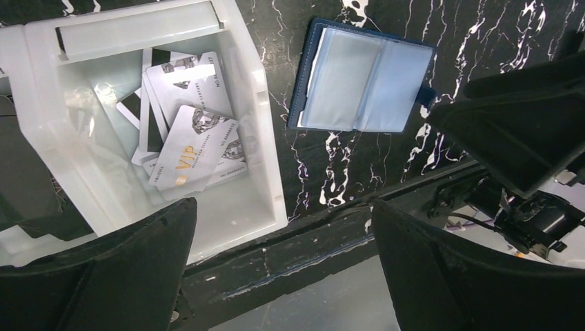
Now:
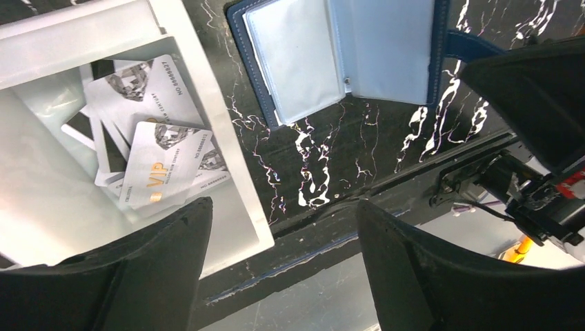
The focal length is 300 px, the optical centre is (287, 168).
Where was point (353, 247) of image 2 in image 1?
[358, 254]
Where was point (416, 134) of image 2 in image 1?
[420, 147]
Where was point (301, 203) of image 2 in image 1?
[321, 201]
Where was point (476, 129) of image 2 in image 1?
hidden
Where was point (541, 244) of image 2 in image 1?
[527, 252]
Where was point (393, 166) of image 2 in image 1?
[400, 176]
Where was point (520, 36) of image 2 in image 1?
[503, 72]
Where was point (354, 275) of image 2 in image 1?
[356, 286]
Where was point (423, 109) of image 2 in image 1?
[428, 126]
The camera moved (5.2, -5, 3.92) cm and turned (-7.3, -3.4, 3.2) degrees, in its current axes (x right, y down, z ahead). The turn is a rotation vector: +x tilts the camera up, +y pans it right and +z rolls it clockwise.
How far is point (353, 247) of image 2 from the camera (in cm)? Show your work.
Match in image 1: (358, 254)
Lens distortion: small
Without the rotation = (358, 254) rotated by (7.3, 3.4, -3.2) degrees = (379, 210)
Parallax in y = 210 - 247 = -37 px
Pixels from centre = 210 - 168 = 42 px
Depth = (focal length * move down - pixels from centre * move ahead) / parallax = (300 * (-5) - 42 * 3.92) / (-37) = (-1500 - 164.64) / (-37) = -1664.64 / (-37) = 45.0 cm
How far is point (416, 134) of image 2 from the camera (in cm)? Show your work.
Match in image 1: (420, 147)
Lens distortion: small
Without the rotation = (420, 147) rotated by (7.3, 3.4, -3.2) degrees = (442, 99)
Parallax in y = 99 - 134 = -35 px
Pixels from centre = 99 - 168 = -69 px
Depth = (focal length * move down - pixels from centre * move ahead) / parallax = (300 * (-5) - (-69) * 3.92) / (-35) = (-1500 - (-270.48)) / (-35) = -1229.52 / (-35) = 35.1 cm
